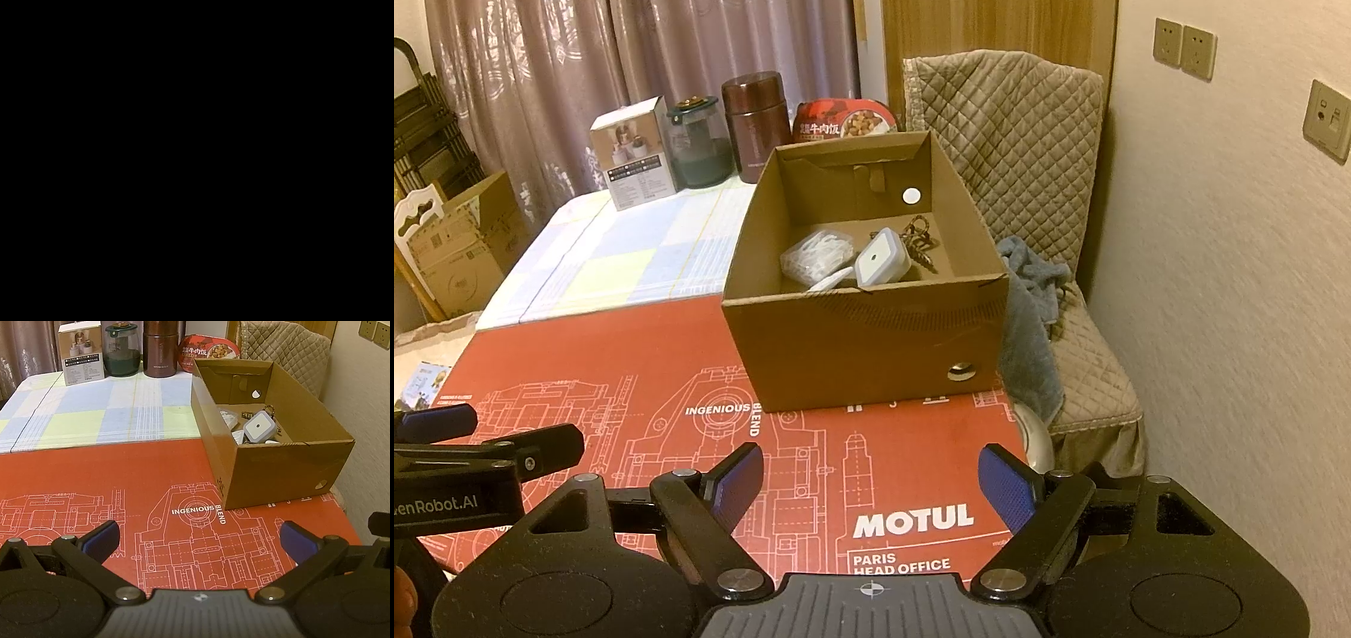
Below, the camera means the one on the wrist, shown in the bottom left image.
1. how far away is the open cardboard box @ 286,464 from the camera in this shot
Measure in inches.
Around 13.4 in
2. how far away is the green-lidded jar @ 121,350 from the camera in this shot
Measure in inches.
Around 25.8 in
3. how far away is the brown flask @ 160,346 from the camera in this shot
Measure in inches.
Around 25.8 in
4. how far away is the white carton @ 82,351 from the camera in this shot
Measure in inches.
Around 23.9 in
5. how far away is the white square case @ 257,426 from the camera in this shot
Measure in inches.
Around 19.7 in
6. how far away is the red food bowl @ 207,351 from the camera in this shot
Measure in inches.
Around 27.8 in
